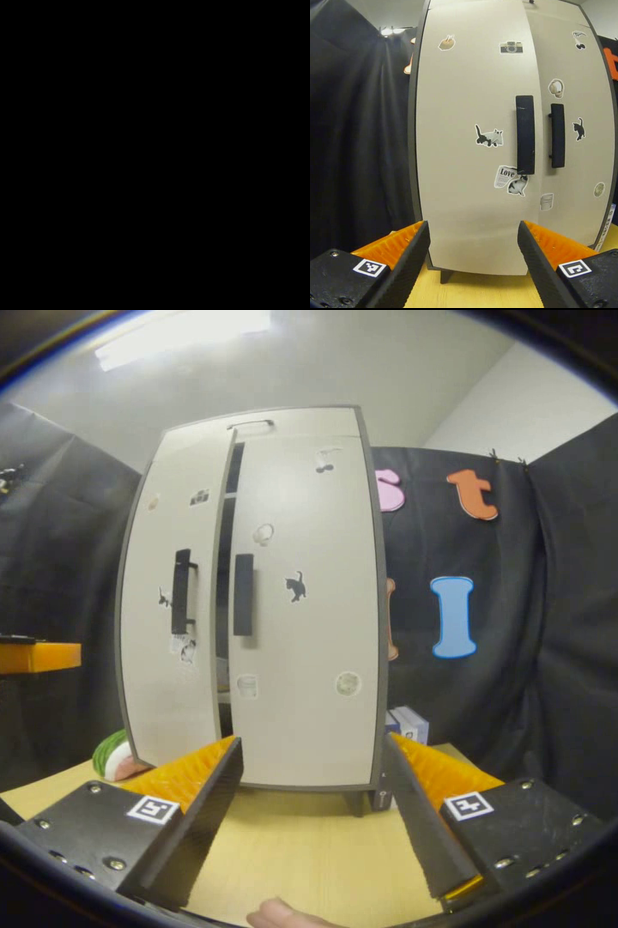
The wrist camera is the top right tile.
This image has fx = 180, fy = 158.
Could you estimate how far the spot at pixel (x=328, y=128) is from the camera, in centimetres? 44.7 centimetres.
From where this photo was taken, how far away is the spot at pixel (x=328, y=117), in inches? 17.3 inches, roughly.
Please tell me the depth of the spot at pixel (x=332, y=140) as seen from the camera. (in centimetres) Roughly 47.1 centimetres.
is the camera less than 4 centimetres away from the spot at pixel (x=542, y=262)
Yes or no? No
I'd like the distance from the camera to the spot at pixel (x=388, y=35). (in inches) Roughly 25.3 inches from the viewpoint.
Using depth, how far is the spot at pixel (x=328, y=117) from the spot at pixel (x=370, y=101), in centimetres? My estimate is 21.4 centimetres.
